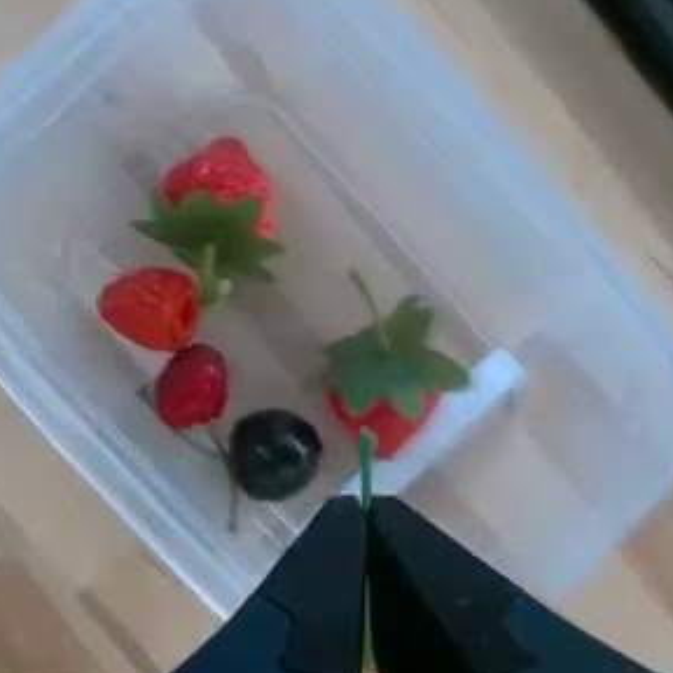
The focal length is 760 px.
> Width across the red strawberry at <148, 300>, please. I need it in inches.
About 1.1 in.
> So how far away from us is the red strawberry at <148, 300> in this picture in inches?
About 8.3 in.
